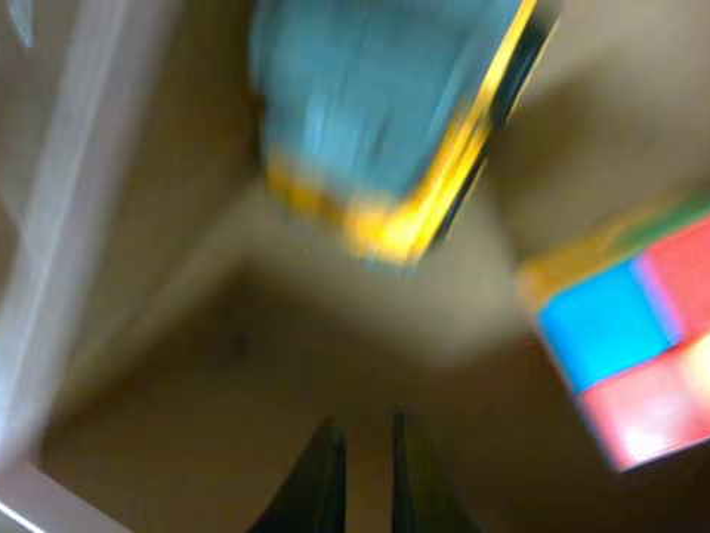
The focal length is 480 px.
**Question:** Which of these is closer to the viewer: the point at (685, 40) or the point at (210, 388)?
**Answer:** point at (685, 40)

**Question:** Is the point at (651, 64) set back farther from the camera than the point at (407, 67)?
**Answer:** Yes

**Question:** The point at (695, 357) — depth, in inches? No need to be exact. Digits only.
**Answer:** 4

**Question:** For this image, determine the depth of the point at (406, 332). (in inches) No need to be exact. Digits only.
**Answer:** 7

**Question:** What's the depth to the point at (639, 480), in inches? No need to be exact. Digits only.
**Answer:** 7

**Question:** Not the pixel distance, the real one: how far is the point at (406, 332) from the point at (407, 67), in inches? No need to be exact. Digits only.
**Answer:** 4

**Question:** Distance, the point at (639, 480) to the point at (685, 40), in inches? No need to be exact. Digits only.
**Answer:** 6

